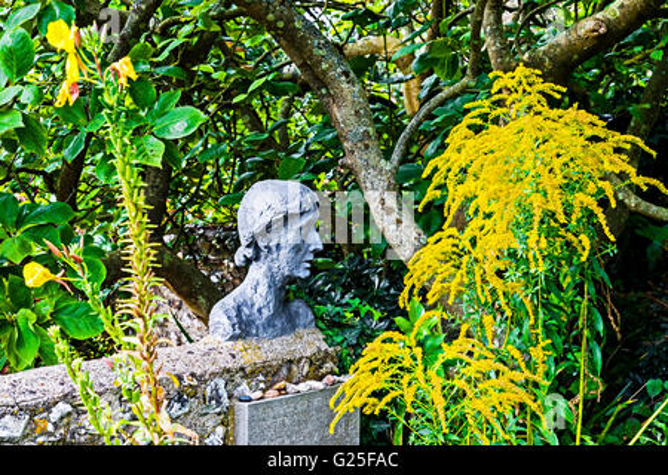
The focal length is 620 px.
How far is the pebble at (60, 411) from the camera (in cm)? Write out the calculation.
Endpoints: (49, 420), (71, 405)
Actual span ≈ 6.5 cm
Span in the image = √((71 − 49)² + (420 − 405)²) = 27 px
Distance from the camera = focal length × actual span / span in the image = 620 × 6.5 / 27 = 149.3 cm
